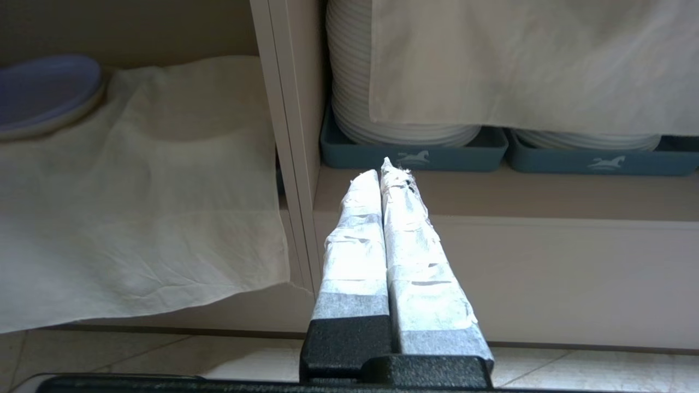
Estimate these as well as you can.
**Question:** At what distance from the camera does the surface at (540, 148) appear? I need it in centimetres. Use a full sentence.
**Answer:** The depth of the surface at (540, 148) is 46.1 cm.

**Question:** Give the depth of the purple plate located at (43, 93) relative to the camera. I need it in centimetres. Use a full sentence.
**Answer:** Relative to the camera, the purple plate located at (43, 93) sits at a depth of 51.2 cm.

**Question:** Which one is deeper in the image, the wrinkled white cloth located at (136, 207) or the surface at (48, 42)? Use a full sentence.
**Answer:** Between the surface at (48, 42) and the wrinkled white cloth located at (136, 207), the more distant from the lens is the surface at (48, 42).

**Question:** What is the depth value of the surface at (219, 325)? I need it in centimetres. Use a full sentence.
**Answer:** The distance between the lens and the surface at (219, 325) is 69.1 cm.

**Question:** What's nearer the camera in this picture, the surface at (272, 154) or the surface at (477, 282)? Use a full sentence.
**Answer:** Of the surface at (272, 154) and the surface at (477, 282), the shallower in depth is the surface at (272, 154).

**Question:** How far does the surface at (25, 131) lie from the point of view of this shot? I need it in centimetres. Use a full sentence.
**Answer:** The surface at (25, 131) has a depth from the camera of 44.1 cm.

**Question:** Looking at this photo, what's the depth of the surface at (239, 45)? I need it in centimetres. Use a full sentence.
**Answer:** The distance from the camera to the surface at (239, 45) comes out to 61.5 cm.

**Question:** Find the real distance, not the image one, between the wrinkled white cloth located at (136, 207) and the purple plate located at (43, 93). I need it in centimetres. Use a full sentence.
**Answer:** Measured in 3D, the distance from the wrinkled white cloth located at (136, 207) to the purple plate located at (43, 93) is 27.1 cm.

